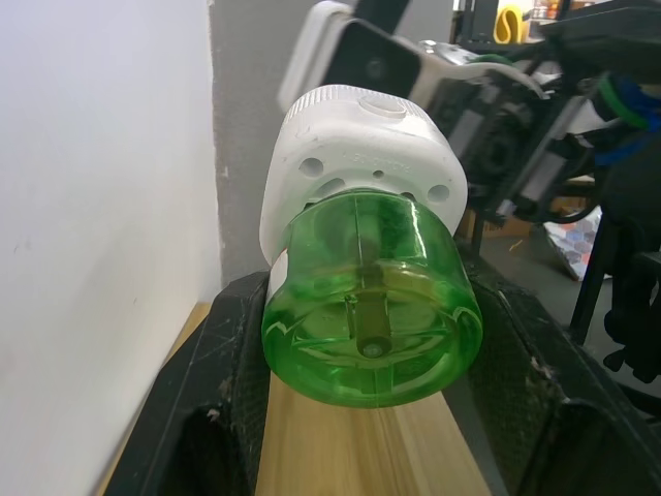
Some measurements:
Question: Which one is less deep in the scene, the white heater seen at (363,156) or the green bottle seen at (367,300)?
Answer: the green bottle

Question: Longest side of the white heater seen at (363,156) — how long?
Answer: around 0.075 m

